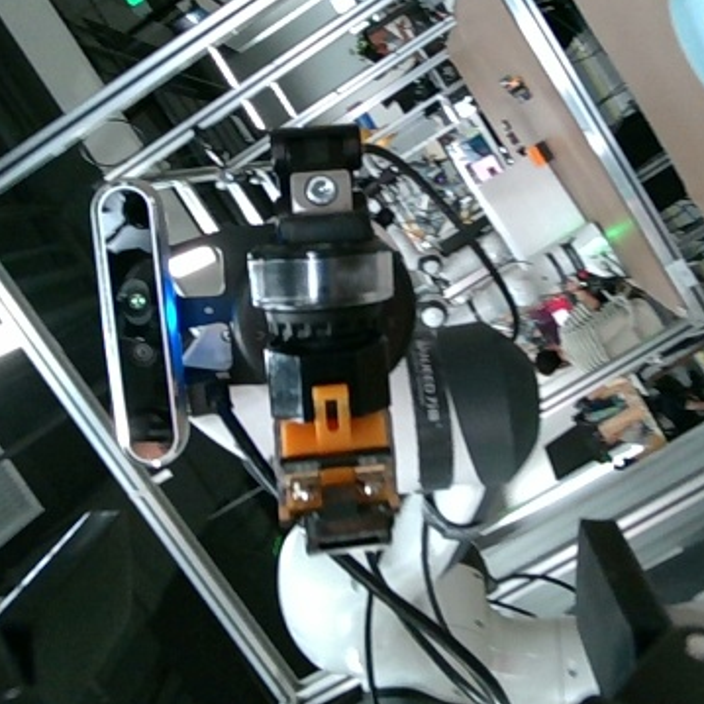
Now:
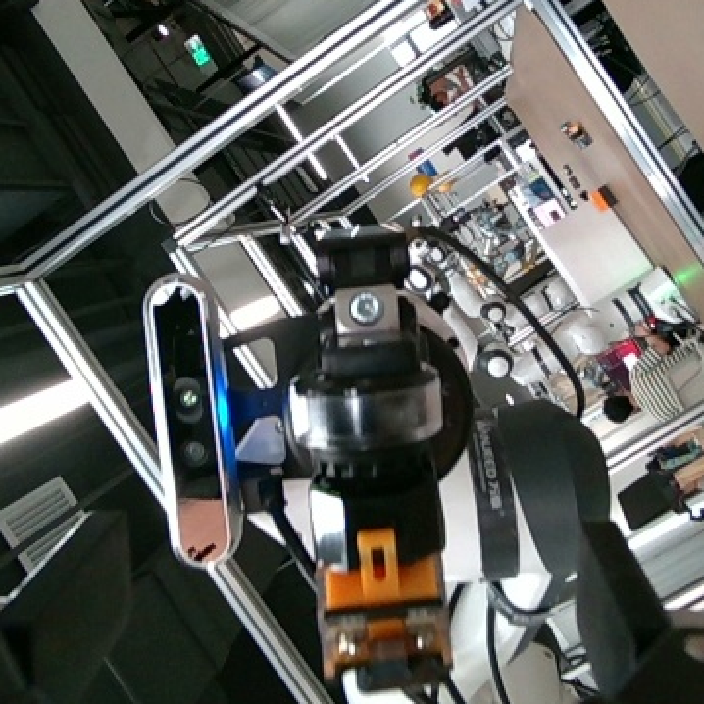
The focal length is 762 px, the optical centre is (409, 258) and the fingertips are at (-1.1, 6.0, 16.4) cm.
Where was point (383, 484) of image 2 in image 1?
[337, 343]
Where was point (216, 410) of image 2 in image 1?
[165, 314]
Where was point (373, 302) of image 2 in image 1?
[328, 185]
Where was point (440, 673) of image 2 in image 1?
[387, 518]
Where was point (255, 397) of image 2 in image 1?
[203, 304]
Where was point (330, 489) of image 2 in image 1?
[286, 349]
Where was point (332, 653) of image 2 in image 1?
[286, 501]
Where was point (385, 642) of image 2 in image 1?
[336, 488]
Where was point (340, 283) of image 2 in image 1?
[295, 168]
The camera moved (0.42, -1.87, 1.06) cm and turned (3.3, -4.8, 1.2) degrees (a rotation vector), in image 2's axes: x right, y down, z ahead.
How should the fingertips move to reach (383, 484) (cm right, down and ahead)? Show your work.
In image 1: (337, 343)
Lens distortion: small
Corrected for the turn = (337, 343) rotated by (-3.3, 4.8, -1.2) degrees = (403, 388)
Shift in y = 388 − 484 = -96 px
Pixels from centre = 388 − 258 = 130 px
Depth = (focal length × move down − pixels from centre × move ahead) ÷ shift = (762 × (-1.87) − 130 × 1.06) ÷ (-96) = (-1424.94 − 137.8) ÷ (-96) = -1562.74 ÷ (-96) = 16.3 cm
Right of the camera = (x − centre x) × depth ÷ focal length = (383 − 409) × 16.3 ÷ 762 = -0.6 cm
Down from the camera = (y − centre y) × depth ÷ focal length = (484 − 258) × 16.3 ÷ 762 = 4.8 cm
Offset = (right, down, depth) − fingertips = (-0.6, 4.8, 16.3) − (-1.1, 6.0, 16.4) = (0.5, -1.2, -0.1) cm
Between the fingers? maybe
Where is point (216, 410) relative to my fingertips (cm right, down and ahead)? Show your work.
In image 1: (165, 314)
Lens distortion: small
Corrected for the turn = (165, 314) rotated by (-3.3, 4.8, -1.2) degrees = (234, 361)
Shift in y = 361 − 410 = -49 px
Pixels from centre = 361 − 258 = 103 px
Depth = (focal length × move down − pixels from centre × move ahead) ÷ shift = (762 × (-1.87) − 103 × 1.06) ÷ (-49) = (-1424.94 − 109.18) ÷ (-49) = -1534.12 ÷ (-49) = 31.3 cm
Right of the camera = (x − centre x) × depth ÷ focal length = (216 − 409) × 31.3 ÷ 762 = -7.9 cm
Down from the camera = (y − centre y) × depth ÷ focal length = (410 − 258) × 31.3 ÷ 762 = 6.2 cm
Offset = (right, down, depth) − fingertips = (-7.9, 6.2, 31.3) − (-1.1, 6.0, 16.4) = (-6.8, 0.2, 14.9) cm
Between the fingers? no
